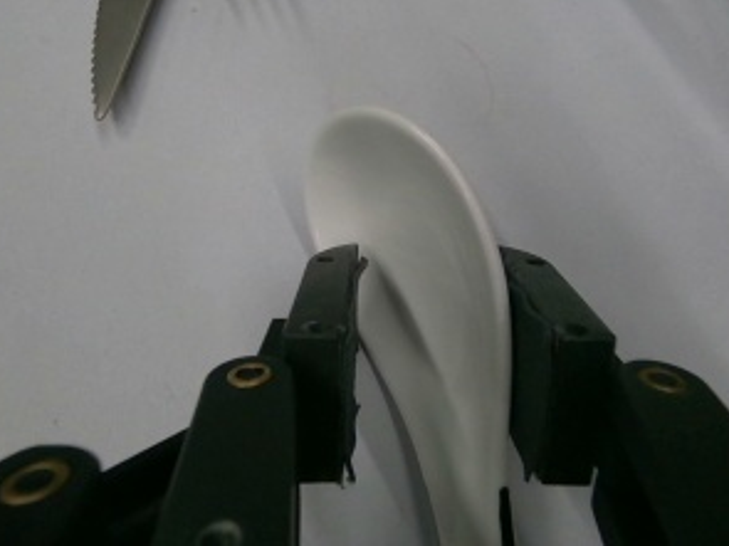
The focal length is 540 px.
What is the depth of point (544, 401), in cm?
7.0
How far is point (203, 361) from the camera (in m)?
0.109
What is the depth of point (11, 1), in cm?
13.6
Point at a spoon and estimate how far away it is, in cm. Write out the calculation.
Pixel: (428, 275)
Edge pixels: (349, 111), (506, 482)
Apparent span = √((506 − 349)² + (482 − 111)²) = 403 px
Physical span ≈ 7.0 cm
Distance = focal length × physical span ÷ apparent span = 540 × 7.0 ÷ 403 = 9.4 cm
